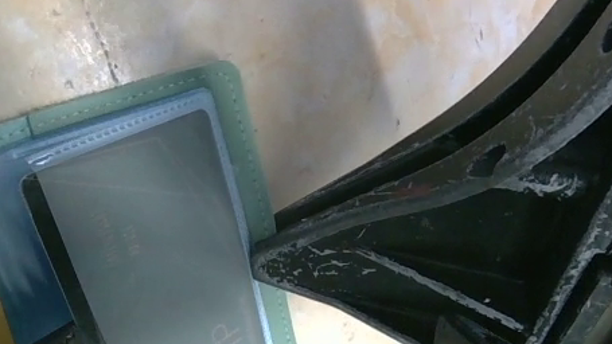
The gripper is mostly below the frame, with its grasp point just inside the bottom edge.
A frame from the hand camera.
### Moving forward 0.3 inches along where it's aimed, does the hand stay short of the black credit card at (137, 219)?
Yes

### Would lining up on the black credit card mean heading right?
No

